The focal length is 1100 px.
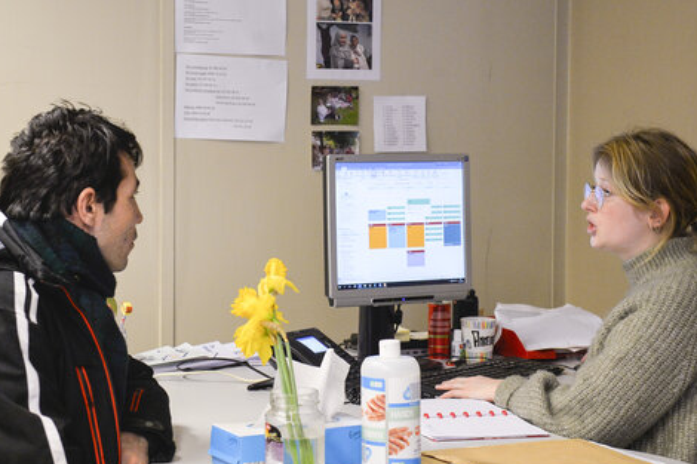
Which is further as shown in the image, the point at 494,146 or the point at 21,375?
the point at 494,146

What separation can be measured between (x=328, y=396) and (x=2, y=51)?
165 centimetres

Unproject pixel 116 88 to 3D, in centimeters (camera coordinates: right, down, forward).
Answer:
(-68, -42, 320)

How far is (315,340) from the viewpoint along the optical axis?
2.67 m

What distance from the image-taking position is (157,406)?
2.03m

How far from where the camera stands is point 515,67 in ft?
12.0

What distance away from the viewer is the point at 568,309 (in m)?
2.96

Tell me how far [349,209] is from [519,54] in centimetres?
129

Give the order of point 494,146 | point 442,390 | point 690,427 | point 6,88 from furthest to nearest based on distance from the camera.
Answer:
point 494,146, point 6,88, point 442,390, point 690,427

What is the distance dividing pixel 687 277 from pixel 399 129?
1586 mm

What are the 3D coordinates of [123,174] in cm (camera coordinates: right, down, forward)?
(-40, -10, 195)

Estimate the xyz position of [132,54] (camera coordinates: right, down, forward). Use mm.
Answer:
(-637, -525, 3204)

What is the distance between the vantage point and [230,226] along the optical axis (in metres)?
3.36

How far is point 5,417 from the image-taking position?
1590 millimetres

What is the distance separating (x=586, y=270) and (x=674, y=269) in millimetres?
1598

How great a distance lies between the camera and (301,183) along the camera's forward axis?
342 centimetres

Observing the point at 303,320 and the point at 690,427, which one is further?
the point at 303,320

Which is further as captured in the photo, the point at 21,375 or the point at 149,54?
the point at 149,54

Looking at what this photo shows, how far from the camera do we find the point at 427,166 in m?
2.70

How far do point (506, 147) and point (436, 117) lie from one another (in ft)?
0.90

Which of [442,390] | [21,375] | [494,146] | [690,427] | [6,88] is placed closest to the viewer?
[21,375]

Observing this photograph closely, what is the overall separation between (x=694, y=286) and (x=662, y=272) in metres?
0.11

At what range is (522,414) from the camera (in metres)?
2.10
